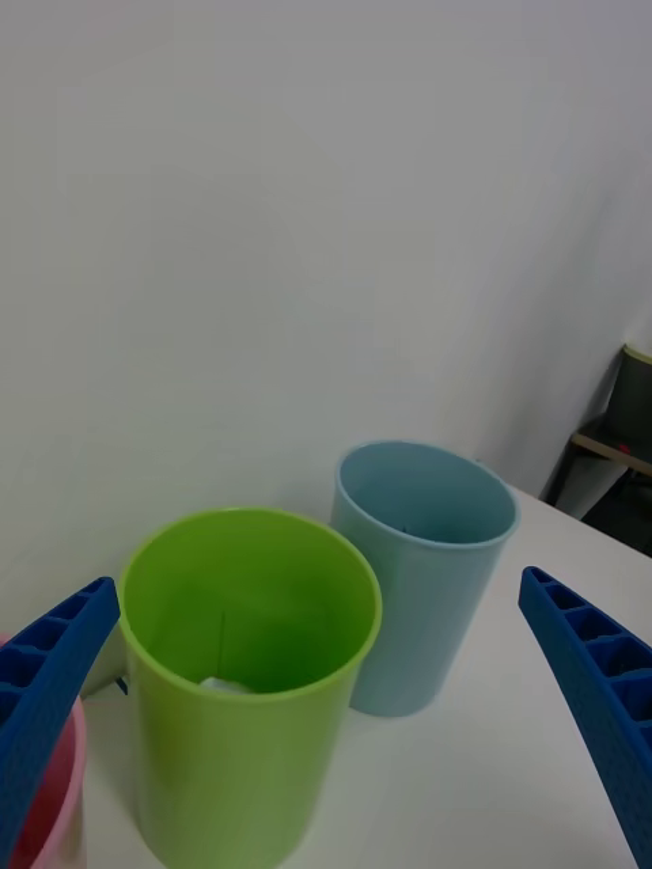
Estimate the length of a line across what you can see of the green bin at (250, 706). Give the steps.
Actual size ~ 13.2 cm
Edge pixels: (131, 689), (352, 689)
Size in the image = 352 - 131 = 221 px
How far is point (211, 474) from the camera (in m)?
0.520
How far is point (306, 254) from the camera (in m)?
0.486
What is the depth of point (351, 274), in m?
0.541
